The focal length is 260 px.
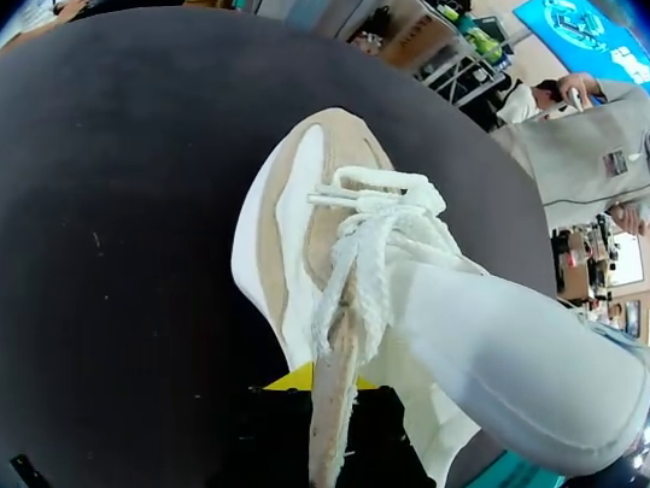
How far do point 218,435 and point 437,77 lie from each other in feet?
7.116

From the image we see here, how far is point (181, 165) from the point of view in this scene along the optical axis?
157 millimetres

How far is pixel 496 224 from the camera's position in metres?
0.341

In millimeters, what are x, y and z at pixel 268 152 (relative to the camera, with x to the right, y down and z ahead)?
(-45, -74, 191)

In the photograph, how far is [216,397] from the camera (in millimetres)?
130

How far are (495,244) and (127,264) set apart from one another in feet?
1.407

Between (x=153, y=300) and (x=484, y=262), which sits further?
(x=484, y=262)

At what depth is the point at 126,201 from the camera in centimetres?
13.3

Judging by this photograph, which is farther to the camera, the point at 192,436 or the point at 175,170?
the point at 175,170

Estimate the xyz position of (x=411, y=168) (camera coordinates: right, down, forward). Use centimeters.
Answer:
(9.7, -8.6, 26.6)

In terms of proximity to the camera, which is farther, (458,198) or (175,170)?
(458,198)

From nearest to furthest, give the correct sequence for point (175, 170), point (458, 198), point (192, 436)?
point (192, 436) → point (175, 170) → point (458, 198)

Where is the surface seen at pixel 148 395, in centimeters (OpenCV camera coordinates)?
(-11.1, 9.2, 10.9)

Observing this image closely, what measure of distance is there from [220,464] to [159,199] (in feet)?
0.614

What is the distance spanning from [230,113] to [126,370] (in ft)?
0.680

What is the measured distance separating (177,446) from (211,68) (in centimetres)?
31.6

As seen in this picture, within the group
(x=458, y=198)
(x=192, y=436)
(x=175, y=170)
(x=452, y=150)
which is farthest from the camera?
(x=452, y=150)

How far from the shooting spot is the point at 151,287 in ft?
0.427

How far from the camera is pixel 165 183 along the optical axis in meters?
0.149

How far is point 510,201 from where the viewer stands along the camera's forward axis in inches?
15.96

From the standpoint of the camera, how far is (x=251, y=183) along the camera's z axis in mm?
178

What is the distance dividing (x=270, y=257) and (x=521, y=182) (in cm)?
66.0

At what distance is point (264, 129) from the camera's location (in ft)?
0.641
